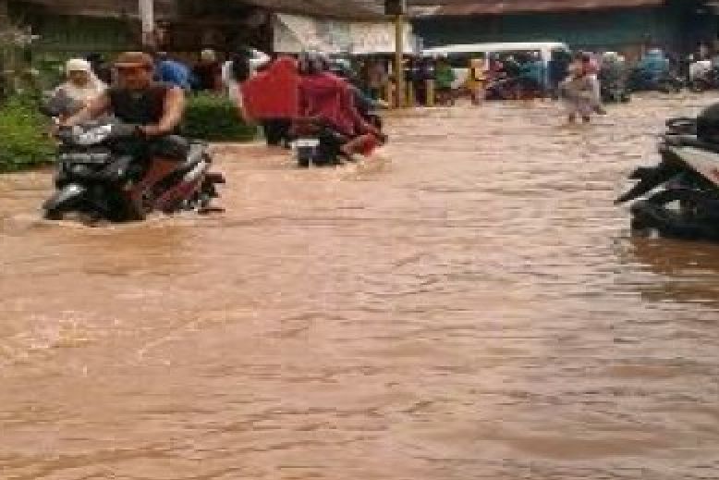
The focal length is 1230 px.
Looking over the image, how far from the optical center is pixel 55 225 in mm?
10162

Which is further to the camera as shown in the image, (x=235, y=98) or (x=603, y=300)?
(x=235, y=98)

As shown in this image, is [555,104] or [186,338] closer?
[186,338]

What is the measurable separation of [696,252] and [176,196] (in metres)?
4.52

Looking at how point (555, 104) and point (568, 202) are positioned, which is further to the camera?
point (555, 104)

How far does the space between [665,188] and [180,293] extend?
3.64 meters

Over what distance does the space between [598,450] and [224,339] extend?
7.82 feet

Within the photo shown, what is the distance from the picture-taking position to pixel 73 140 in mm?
9689

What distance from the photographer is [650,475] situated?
12.6ft

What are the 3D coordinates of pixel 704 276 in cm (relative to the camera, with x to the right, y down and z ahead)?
(209, 22, 739)

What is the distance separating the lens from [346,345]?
5828 mm

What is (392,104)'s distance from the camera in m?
32.4

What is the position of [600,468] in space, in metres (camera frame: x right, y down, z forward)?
(0.78, 0.74, 3.95)

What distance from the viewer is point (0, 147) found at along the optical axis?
1536 cm

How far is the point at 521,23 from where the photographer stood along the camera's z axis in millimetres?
45000

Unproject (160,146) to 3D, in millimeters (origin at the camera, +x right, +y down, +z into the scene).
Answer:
(-1619, -758, 10079)

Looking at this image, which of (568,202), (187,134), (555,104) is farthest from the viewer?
(555,104)

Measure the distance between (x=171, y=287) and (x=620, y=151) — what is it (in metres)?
11.3

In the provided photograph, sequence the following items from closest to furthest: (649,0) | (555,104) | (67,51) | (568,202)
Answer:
1. (568,202)
2. (67,51)
3. (555,104)
4. (649,0)

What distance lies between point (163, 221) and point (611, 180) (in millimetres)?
5320

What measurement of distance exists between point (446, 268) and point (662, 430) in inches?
145

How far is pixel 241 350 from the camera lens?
575 cm

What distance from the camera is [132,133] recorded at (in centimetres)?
969
